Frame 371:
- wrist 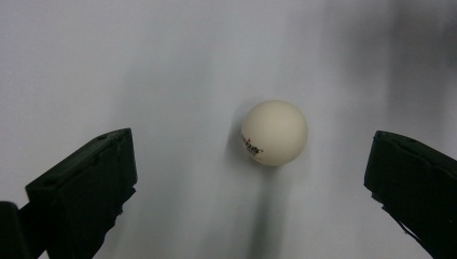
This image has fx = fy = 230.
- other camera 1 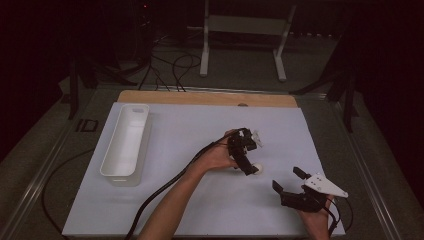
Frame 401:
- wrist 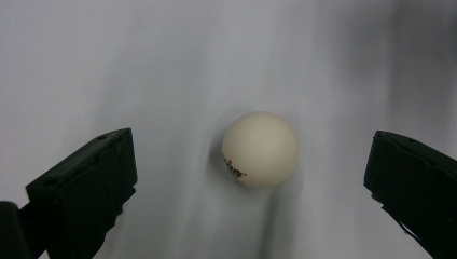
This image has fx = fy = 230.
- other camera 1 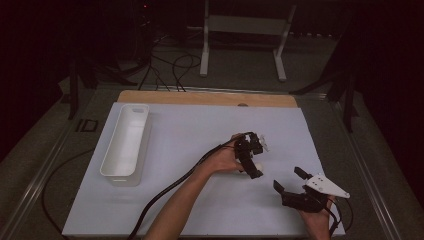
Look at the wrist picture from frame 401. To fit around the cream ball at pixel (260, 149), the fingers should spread 0.038 meters.
